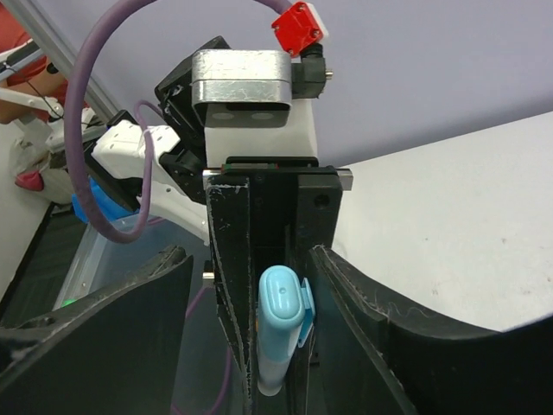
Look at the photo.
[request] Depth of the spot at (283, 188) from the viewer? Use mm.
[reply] 191
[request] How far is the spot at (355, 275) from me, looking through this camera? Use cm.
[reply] 11.0
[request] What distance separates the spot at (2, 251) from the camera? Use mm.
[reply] 2142
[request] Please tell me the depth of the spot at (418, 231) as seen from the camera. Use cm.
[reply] 58.6
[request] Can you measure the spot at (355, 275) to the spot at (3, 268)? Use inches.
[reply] 103.6
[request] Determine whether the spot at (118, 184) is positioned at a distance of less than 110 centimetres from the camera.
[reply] yes
